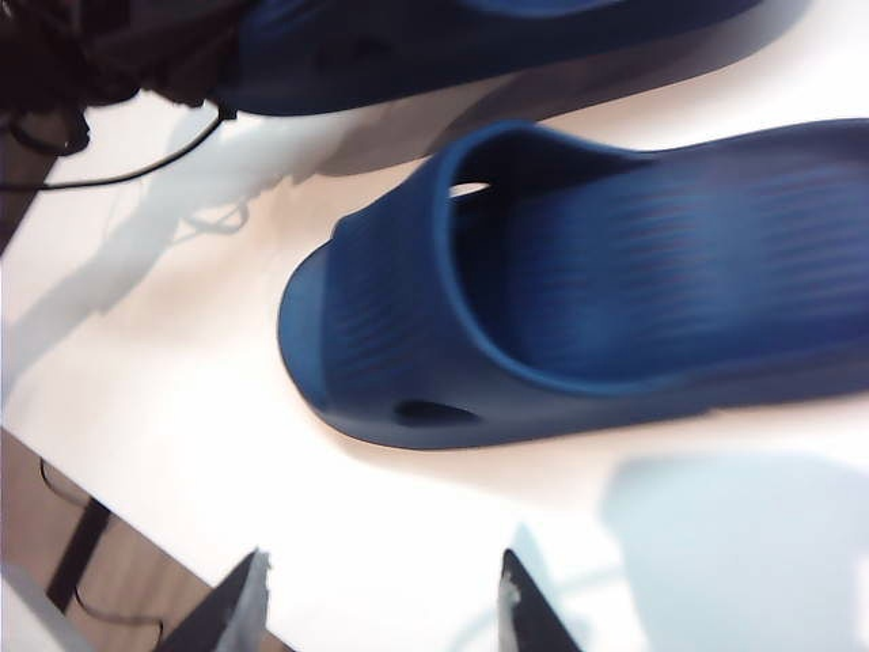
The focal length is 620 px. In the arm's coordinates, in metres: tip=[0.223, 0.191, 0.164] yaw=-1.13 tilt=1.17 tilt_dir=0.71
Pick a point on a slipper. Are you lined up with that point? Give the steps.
Slipper: pixel (607, 285)
Where the gripper would land if lowered straight down: (644, 636)
Offset right in the picture ≈ 0.011 m (measured in the arm's xy plane; from this camera angle, the point appears left of the landing spot)
Offset up in the picture ≈ 0.112 m
Picture right, in the arm's axes = (cos(yaw), sin(yaw)) = (cos(-1.13), sin(-1.13)) = (0.427, -0.904)
Picture up, in the arm's axes = (-sin(yaw), cos(yaw)) = (0.904, 0.427)
Move = offset right · picture right + offset up · picture up = 0.011 · (0.427, -0.904) + 0.112 · (0.904, 0.427) = (0.106, 0.038) m
Goal = tip + move = (0.223, 0.191) + (0.106, 0.038) = (0.329, 0.229) m
Distance to move = √(0.106² + 0.038²) = 0.113 m
Lined up (within 0.02 m)? 0.113 ≥ 0.02, so no
